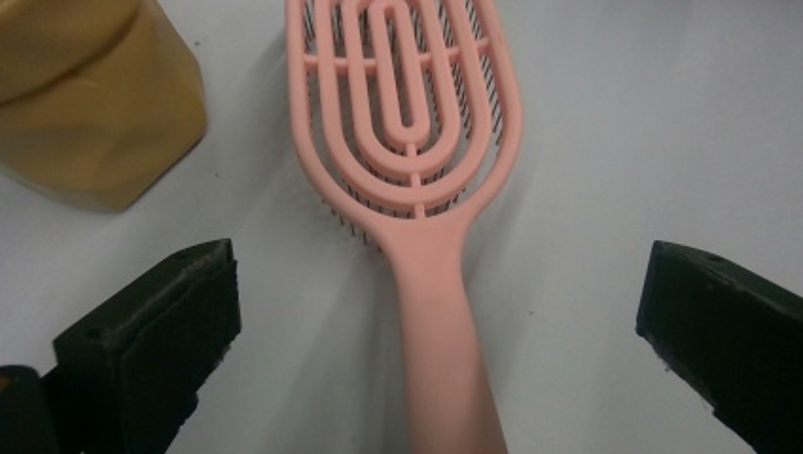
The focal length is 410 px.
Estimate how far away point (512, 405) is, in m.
0.137
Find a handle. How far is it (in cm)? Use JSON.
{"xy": [453, 419], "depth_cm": 10.5}
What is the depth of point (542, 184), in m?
0.166
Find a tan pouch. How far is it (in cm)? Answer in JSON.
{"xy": [105, 116], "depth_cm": 11.1}
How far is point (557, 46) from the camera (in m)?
0.192
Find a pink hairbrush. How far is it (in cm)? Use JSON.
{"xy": [406, 106], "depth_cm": 13.7}
